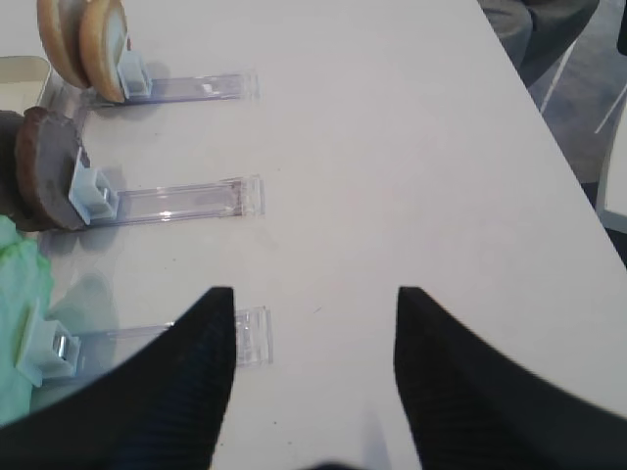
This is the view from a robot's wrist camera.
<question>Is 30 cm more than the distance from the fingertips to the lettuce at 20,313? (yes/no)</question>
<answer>Yes.</answer>
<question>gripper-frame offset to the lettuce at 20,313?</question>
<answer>17.2 cm left, 8.7 cm down, 13.9 cm forward.</answer>
